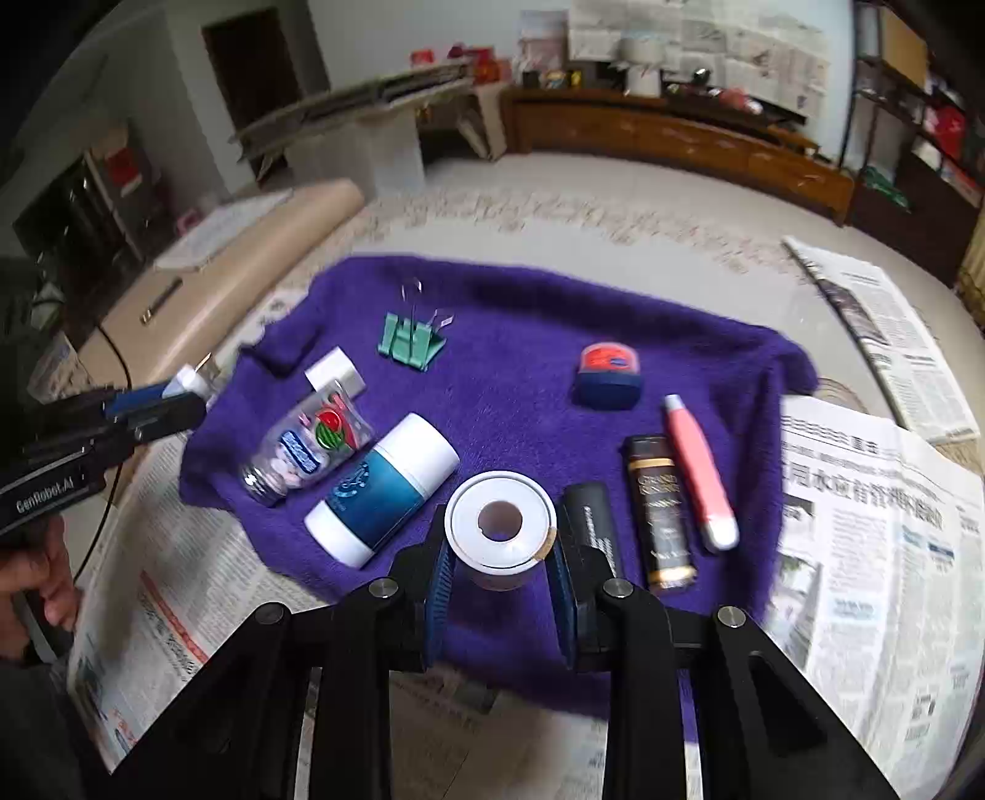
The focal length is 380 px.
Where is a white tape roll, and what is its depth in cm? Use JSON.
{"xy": [500, 520], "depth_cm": 10.4}
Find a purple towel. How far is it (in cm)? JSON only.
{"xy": [497, 390], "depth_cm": 22.0}
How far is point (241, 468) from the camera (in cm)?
17.7
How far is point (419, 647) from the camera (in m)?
0.065
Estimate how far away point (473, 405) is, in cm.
21.6
